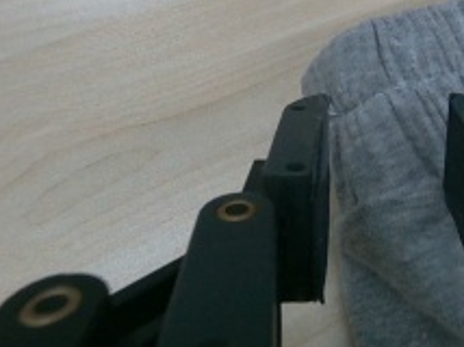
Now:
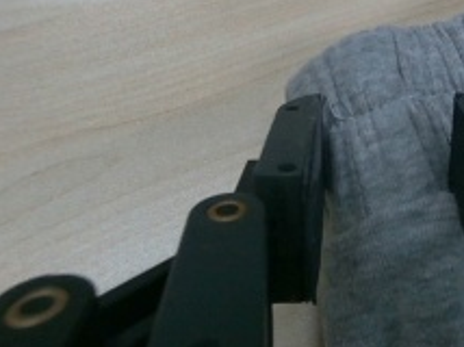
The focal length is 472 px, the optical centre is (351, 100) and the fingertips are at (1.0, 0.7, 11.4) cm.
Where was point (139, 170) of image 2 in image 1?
[178, 159]
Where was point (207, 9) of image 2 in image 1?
[229, 15]
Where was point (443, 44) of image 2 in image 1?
[439, 27]
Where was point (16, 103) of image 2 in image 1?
[67, 105]
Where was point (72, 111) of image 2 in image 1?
[116, 111]
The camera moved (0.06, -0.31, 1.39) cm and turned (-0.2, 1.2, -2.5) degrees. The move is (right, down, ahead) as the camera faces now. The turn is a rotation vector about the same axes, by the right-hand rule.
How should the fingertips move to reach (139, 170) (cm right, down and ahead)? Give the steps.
Match in image 1: (178, 159)
Lens distortion: small
With the camera's turn undone = (178, 159) rotated by (0.2, -1.2, 2.5) degrees = (164, 150)
Parallax in x = 164 - 139 = 25 px
Pixels from centre = 164 - 351 = -187 px
Depth = (focal length * move right - pixels from centre * move ahead) / parallax = (472 * 0.06 - (-187) * 1.39) / 25 = (28.32 - (-259.93)) / 25 = 288.25 / 25 = 11.5 cm
Right of the camera = (x - centre x) * depth / focal length = (139 - 351) * 11.5 / 472 = -5.2 cm
Down from the camera = (y - centre y) * depth / focal length = (170 - 100) * 11.5 / 472 = 1.7 cm
From the fingertips = (right, down, depth) - fingertips = (-5.2, 1.7, 11.5) - (1.0, 0.7, 11.4) = (-6.2, 1.0, 0.1) cm
Between the fingers? no
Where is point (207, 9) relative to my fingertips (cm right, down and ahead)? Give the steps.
Match in image 1: (229, 15)
Lens distortion: small
With the camera's turn undone = (229, 15) rotated by (0.2, -1.2, 2.5) degrees = (222, 7)
Parallax in x = 222 - 207 = 15 px
Pixels from centre = 222 - 351 = -129 px
Depth = (focal length * move right - pixels from centre * move ahead) / parallax = (472 * 0.06 - (-129) * 1.39) / 15 = (28.32 - (-179.31)) / 15 = 207.63 / 15 = 13.8 cm
Right of the camera = (x - centre x) * depth / focal length = (207 - 351) * 13.8 / 472 = -4.2 cm
Down from the camera = (y - centre y) * depth / focal length = (9 - 100) * 13.8 / 472 = -2.7 cm
From the fingertips = (right, down, depth) - fingertips = (-4.2, -2.7, 13.8) - (1.0, 0.7, 11.4) = (-5.2, -3.4, 2.4) cm
Between the fingers? no
